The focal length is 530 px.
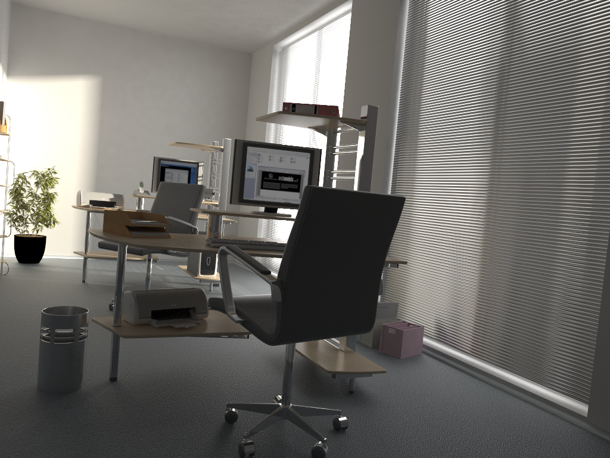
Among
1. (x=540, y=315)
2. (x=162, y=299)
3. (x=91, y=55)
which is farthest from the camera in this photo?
(x=91, y=55)

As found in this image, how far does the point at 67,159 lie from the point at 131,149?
79cm

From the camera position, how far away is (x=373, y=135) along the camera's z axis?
3.03 meters

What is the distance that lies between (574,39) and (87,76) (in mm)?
5676

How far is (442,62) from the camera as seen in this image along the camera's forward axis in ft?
12.6

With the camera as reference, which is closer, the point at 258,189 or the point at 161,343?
the point at 258,189

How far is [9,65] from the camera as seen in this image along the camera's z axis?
246 inches

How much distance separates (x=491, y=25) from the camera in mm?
3440

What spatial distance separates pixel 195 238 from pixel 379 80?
7.88ft

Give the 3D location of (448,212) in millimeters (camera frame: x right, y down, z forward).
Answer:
(1009, -115, 3705)

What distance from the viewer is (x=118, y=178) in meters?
6.86

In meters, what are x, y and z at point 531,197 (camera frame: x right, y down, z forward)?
(1.32, -0.18, 3.08)

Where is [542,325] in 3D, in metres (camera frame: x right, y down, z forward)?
(1.33, 0.54, 2.95)

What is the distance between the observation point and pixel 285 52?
6561mm

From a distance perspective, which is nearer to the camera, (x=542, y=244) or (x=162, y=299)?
(x=162, y=299)

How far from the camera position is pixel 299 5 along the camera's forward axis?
5.47m

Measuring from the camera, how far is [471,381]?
3179 mm

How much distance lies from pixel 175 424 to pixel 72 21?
5.89 meters

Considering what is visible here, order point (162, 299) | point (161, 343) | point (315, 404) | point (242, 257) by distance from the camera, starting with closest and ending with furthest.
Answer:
point (242, 257) < point (315, 404) < point (162, 299) < point (161, 343)

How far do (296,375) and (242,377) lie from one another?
1.03 ft

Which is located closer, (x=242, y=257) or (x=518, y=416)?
(x=242, y=257)

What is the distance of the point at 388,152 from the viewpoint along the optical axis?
435cm

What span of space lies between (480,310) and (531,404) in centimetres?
68
